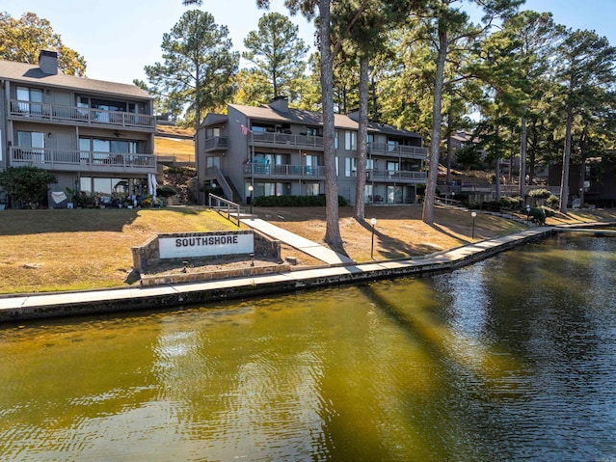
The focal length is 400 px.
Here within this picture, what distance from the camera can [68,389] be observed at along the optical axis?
7.75 meters

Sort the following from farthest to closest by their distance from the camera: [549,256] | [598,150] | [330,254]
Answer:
[598,150] > [549,256] > [330,254]

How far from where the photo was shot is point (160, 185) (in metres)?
33.4

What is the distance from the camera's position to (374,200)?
3988cm

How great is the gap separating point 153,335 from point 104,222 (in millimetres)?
12049

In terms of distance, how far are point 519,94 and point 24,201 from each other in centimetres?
3336

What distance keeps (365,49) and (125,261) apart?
17053 millimetres

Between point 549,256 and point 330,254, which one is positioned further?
point 549,256

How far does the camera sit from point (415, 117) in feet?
136

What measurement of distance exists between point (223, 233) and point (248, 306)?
4.90 meters

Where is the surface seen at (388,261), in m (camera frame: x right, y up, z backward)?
(4.01, -1.55, -20.30)

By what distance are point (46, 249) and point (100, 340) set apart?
25.5 feet

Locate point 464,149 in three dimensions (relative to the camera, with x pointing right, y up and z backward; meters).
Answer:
(21.35, 11.07, -55.37)

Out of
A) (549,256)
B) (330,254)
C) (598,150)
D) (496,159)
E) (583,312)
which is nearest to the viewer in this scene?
(583,312)

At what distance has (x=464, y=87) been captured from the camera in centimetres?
3345

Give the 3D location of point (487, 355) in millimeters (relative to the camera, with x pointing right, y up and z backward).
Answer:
(4312, -2991, -9739)

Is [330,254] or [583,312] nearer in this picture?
[583,312]

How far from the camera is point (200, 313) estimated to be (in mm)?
12597

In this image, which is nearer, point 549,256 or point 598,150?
point 549,256

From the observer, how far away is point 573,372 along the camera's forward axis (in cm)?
876

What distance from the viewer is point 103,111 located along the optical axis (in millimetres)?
25032

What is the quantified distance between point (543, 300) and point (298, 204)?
2092 centimetres

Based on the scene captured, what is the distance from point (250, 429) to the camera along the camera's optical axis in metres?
6.46
